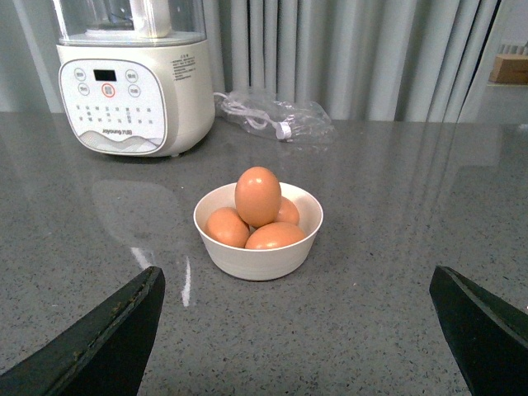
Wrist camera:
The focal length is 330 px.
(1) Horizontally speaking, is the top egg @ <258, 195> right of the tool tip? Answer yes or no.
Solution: no
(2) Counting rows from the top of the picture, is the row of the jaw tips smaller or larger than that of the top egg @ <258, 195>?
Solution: larger
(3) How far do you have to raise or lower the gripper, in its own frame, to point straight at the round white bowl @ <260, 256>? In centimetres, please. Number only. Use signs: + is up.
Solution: -9.7
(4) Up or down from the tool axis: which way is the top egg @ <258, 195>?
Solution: down
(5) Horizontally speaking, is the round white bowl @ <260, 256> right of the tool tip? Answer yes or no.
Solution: no
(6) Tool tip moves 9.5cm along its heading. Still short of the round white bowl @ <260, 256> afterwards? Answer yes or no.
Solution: yes
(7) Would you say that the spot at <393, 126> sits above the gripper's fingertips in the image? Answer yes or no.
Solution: yes
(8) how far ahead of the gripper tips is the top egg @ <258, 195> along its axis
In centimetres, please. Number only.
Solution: 16.8
